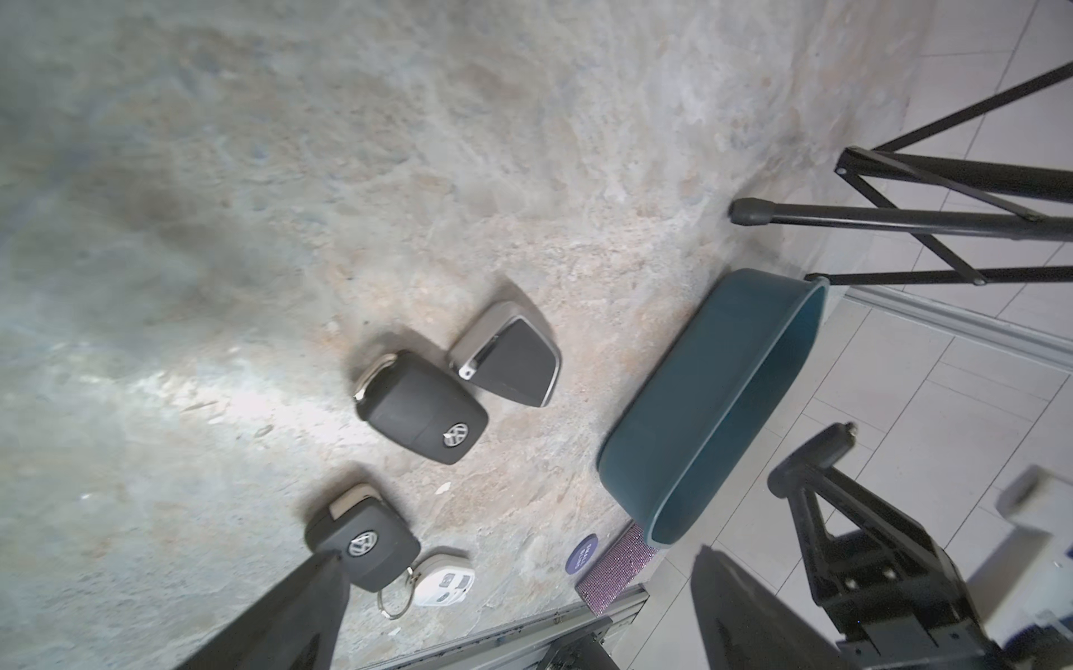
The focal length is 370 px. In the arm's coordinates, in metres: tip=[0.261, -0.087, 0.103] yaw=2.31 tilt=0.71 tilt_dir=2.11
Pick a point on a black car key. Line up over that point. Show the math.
Black car key: at (411, 401)
Where the gripper would land: (393, 400)
Error right in the picture: about 0.007 m
Error up in the picture: about -0.003 m
Picture right, in the arm's axes = (cos(yaw), sin(yaw)) = (cos(2.31), sin(2.31)) = (-0.674, 0.739)
Picture up, in the arm's axes = (-sin(yaw), cos(yaw)) = (-0.739, -0.674)
Move = error right * picture right + error up * picture up = 0.007 * (-0.674, 0.739) + (-0.003) * (-0.739, -0.674) = (-0.003, 0.007) m
Target = tip + move = (0.261, -0.087) + (-0.003, 0.007) = (0.258, -0.080) m
Distance to move = sqrt((-0.003)^2 + 0.007^2) = 0.008 m
Lined up to begin with (within 0.02 m)? 0.008 < 0.02, so yes
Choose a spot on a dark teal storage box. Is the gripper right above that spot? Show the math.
Dark teal storage box: at (698, 412)
Where the gripper would land: (393, 400)
Error right in the picture: about 0.198 m
Error up in the picture: about -0.097 m
Picture right, in the arm's axes = (cos(yaw), sin(yaw)) = (cos(2.31), sin(2.31)) = (-0.674, 0.739)
Picture up, in the arm's axes = (-sin(yaw), cos(yaw)) = (-0.739, -0.674)
Move = error right * picture right + error up * picture up = 0.198 * (-0.674, 0.739) + (-0.097) * (-0.739, -0.674) = (-0.062, 0.212) m
Target = tip + move = (0.261, -0.087) + (-0.062, 0.212) = (0.199, 0.125) m
Distance to move = sqrt((-0.062)^2 + 0.212^2) = 0.221 m
Lined up (within 0.02 m)? 0.221 >= 0.02, so no
